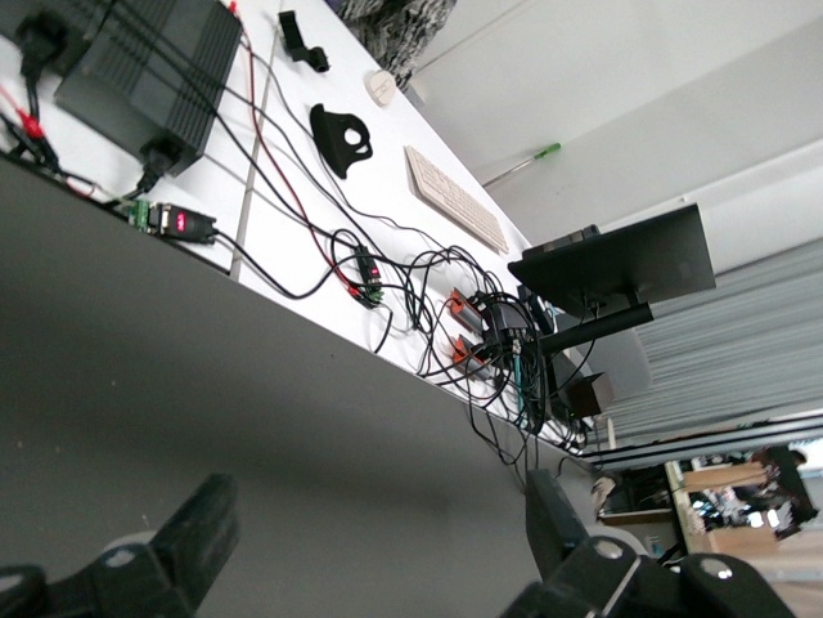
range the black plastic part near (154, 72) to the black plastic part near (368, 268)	38.3 cm
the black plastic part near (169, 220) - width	3.4 cm
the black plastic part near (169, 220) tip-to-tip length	6.6 cm
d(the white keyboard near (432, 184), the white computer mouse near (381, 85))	22.4 cm
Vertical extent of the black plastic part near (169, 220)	1.6 cm
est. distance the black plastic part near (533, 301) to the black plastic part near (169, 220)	106.0 cm
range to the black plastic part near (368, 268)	77.5 cm
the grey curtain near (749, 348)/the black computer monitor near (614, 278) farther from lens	The grey curtain
